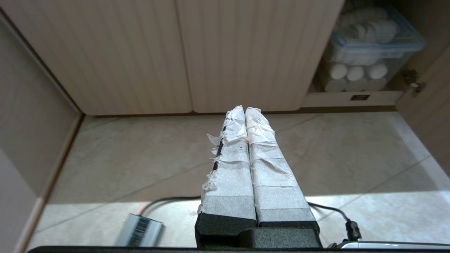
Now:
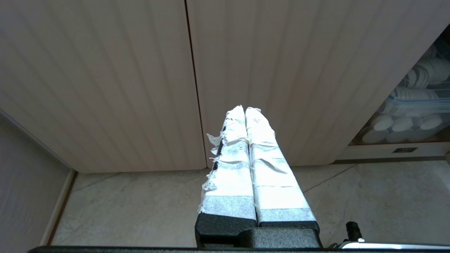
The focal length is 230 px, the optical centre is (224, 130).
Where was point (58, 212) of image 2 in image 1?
[68, 145]
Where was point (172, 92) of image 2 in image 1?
[160, 26]
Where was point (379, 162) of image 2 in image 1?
[342, 112]
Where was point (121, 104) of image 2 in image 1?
[121, 37]
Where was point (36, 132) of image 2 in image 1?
[52, 67]
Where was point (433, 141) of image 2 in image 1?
[383, 90]
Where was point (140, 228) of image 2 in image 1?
[136, 158]
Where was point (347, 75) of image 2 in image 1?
[292, 12]
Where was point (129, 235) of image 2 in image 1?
[127, 162]
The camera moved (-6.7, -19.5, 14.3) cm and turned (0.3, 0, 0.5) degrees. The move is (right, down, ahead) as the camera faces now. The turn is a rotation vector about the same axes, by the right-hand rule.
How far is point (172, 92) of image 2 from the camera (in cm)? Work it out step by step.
Same point in image 1: (160, 26)
Lens distortion: small
Corrected for the turn = (160, 26) rotated by (-0.3, 0, -0.5) degrees = (159, 28)
Disparity in y = 28 - 92 = -64 px
Pixels from centre = 28 - 130 = -102 px
Depth = (focal length × move down - pixels from centre × move ahead) / disparity = (230 × (-19.5) - (-102) × 14.3) / (-64) = (-4485 - (-1458.6)) / (-64) = -3026.4 / (-64) = 47.3 cm
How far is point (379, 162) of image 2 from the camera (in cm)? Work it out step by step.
Same point in image 1: (342, 112)
Lens distortion: small
Corrected for the turn = (342, 112) rotated by (-0.3, 0, -0.5) degrees = (342, 112)
Disparity in y = 112 - 162 = -50 px
Pixels from centre = 112 - 130 = -18 px
Depth = (focal length × move down - pixels from centre × move ahead) / disparity = (230 × (-19.5) - (-18) × 14.3) / (-50) = (-4485 - (-257.4)) / (-50) = -4227.6 / (-50) = 84.6 cm
